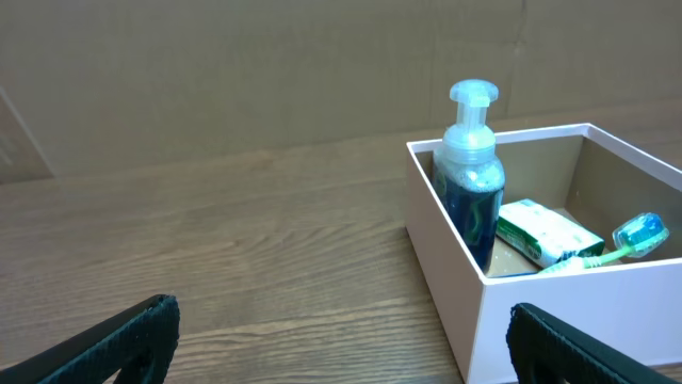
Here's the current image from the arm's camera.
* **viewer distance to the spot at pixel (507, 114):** 63 cm.
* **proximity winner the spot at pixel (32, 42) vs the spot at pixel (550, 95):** The spot at pixel (32, 42).
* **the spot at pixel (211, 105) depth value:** 57 cm.
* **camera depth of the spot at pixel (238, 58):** 53 cm.
